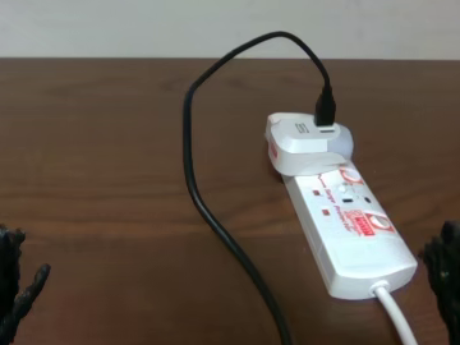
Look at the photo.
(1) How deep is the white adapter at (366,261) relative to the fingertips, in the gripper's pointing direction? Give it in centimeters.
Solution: 14.3 cm
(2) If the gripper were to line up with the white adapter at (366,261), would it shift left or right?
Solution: right
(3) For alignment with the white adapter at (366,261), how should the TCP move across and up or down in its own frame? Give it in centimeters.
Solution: right: 10.1 cm and down: 13.6 cm
